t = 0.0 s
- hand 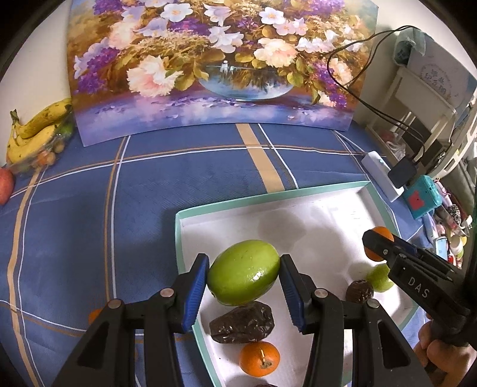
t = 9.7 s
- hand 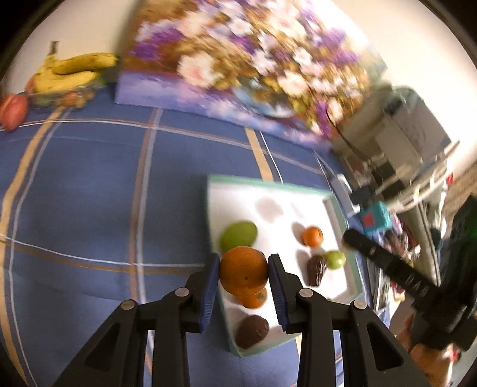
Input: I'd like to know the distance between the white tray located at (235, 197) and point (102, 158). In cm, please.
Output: 21.0 cm
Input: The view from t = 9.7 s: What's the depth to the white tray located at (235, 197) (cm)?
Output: 27.6 cm
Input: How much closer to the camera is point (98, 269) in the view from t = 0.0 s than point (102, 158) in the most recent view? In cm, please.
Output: 5.2 cm
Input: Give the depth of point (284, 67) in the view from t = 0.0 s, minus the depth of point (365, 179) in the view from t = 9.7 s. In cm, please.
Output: -36.4 cm
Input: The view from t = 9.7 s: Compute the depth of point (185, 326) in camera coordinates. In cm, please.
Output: 6.2 cm
